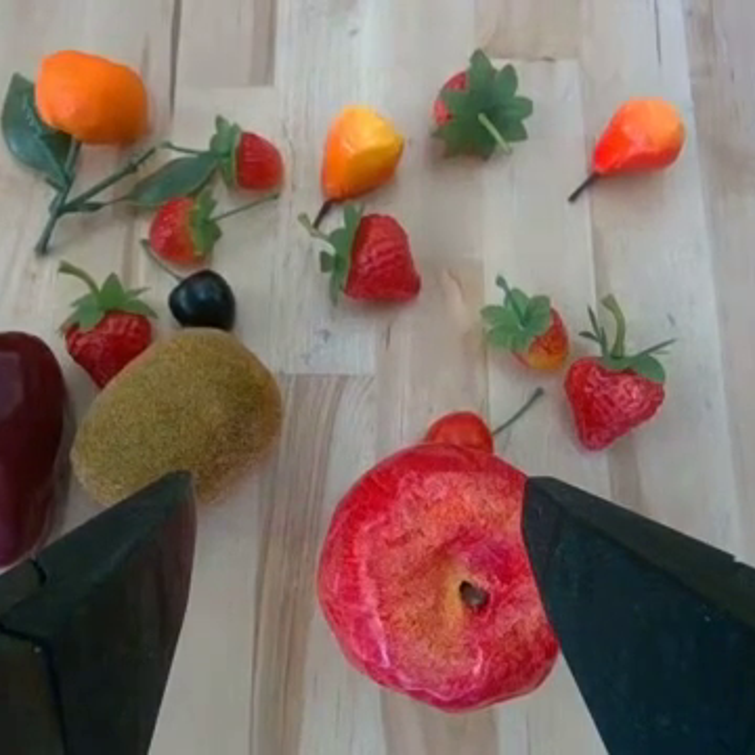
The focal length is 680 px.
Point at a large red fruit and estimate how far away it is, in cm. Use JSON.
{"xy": [426, 584], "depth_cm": 18.4}
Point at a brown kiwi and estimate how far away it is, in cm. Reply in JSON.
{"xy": [183, 412], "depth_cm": 21.2}
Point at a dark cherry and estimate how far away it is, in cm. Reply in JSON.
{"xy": [202, 303], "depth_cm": 25.4}
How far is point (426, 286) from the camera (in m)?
0.270
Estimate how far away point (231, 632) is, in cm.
24.6
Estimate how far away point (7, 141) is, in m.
0.289
